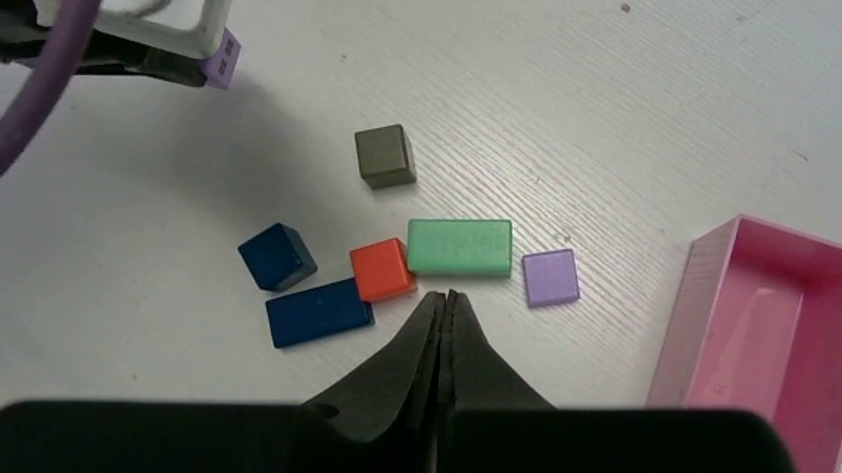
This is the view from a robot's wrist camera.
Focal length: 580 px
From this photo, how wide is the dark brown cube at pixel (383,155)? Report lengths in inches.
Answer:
1.2in.
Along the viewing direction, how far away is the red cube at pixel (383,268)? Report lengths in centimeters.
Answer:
32.8cm.
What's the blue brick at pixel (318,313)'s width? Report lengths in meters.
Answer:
0.030m.
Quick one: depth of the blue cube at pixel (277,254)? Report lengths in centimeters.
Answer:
33.3cm.
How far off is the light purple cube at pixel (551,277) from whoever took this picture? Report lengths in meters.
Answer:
0.335m.
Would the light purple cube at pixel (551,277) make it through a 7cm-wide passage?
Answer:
Yes.
